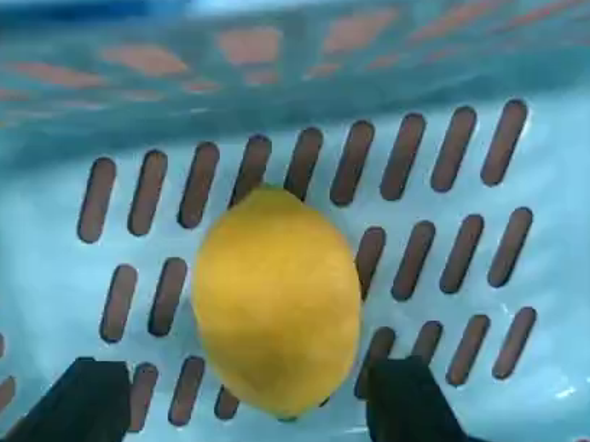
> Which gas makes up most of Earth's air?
Nitrogen
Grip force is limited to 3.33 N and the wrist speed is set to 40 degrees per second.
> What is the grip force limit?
3.33 N
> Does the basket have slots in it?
Yes, the basket has rows of elongated slots.
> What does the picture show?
A yellow, lemon-like fruit lies in a light blue slotted plastic basket, with dark gripper fingers at the bottom edge.
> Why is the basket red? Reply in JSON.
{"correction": "The basket is not red; it is light blue."}
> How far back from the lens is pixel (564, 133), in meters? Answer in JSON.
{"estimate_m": 0.237}
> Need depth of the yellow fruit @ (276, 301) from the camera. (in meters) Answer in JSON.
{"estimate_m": 0.192}
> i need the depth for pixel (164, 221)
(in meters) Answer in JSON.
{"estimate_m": 0.240}
